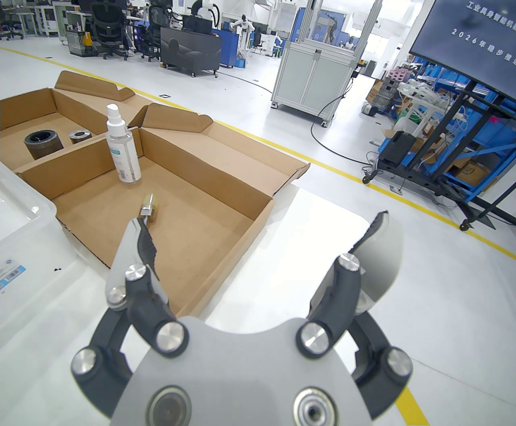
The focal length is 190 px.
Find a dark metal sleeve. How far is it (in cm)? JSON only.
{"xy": [41, 143], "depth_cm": 31.0}
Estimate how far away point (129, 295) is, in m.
0.074
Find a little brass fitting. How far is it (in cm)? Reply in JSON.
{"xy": [148, 205], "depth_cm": 32.5}
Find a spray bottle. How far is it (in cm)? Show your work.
Location: (122, 150)
Edge pixels: (110, 104), (132, 183)
Size in the image = √((132 - 110)² + (183 - 104)²) = 82 px
Real size ≈ 14.1 cm
Distance = focal length × real size / size in the image = 190 × 14.1 / 82 = 32.7 cm
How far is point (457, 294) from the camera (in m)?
1.062
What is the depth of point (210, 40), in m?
3.186
